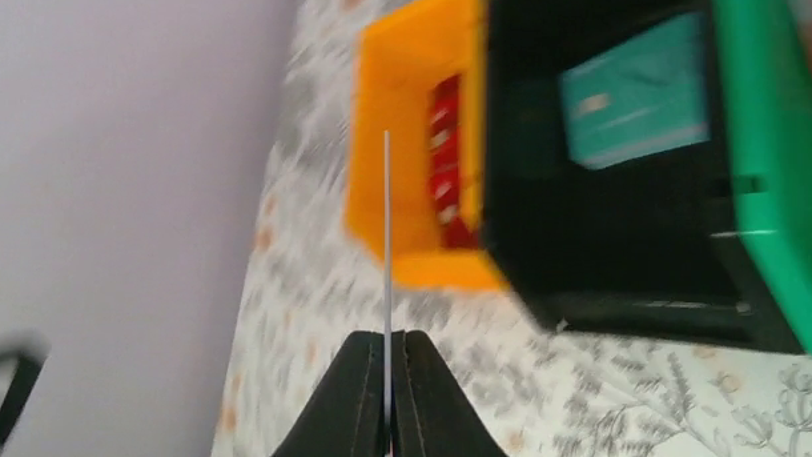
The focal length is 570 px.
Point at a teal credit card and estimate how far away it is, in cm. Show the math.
Location: (634, 109)
Edges: (623, 43), (652, 153)
Span in the image = sqrt((652 - 623)**2 + (153 - 43)**2) = 114 px
Real span ~ 6.0 cm
Distance = focal length * real span / span in the image = 570 * 6.0 / 114 = 30.0 cm
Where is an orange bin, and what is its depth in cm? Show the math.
Location: (422, 45)
Edges: (407, 5), (427, 287)
Span in the image = sqrt((427 - 407)**2 + (287 - 5)**2) = 283 px
Real span ~ 18.4 cm
Distance = focal length * real span / span in the image = 570 * 18.4 / 283 = 37.1 cm
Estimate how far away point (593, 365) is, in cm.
30.7
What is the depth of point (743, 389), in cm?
24.8
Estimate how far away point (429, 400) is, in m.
0.068
